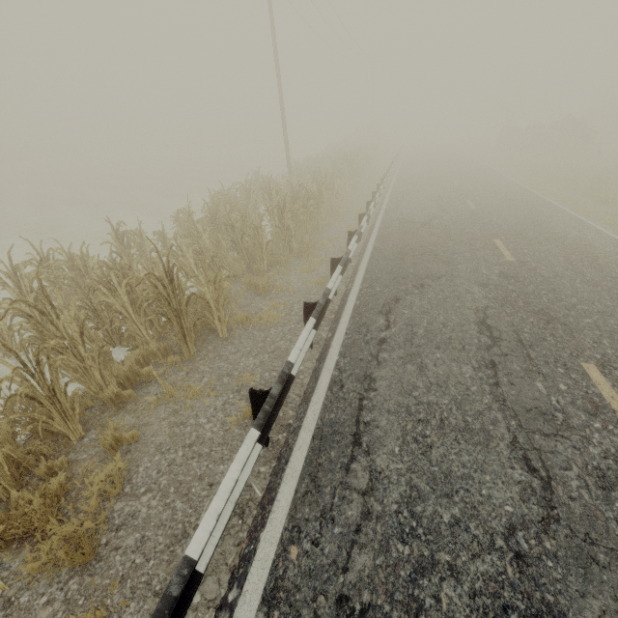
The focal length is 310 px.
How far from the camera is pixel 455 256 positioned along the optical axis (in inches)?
325

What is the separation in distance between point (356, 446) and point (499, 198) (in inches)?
595

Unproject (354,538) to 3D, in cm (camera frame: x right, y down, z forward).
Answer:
(41, 203, 274)

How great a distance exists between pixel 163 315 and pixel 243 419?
2.06m

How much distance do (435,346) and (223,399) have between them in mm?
3409

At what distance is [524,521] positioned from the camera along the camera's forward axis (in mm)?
2750

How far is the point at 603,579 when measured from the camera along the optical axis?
2383 mm

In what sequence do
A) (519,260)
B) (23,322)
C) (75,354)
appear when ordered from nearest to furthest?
(23,322), (75,354), (519,260)

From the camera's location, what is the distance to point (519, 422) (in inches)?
144

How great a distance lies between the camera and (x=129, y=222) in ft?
52.2

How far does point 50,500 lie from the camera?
3236 mm

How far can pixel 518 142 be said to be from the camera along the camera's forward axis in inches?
1359

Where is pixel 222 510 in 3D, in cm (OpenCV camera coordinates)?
(-64, 149, 228)

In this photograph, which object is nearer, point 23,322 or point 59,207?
point 23,322

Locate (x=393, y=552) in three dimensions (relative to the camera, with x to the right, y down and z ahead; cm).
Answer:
(72, 207, 262)

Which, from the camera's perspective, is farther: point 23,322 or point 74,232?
point 74,232

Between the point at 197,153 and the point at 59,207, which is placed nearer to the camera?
the point at 59,207

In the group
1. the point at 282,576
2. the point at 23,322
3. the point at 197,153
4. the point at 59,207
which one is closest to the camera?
the point at 282,576

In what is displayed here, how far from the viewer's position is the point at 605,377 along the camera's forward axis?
4.22 metres

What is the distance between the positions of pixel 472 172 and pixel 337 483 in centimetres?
2486

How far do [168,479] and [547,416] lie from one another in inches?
176

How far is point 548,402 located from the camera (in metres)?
3.89
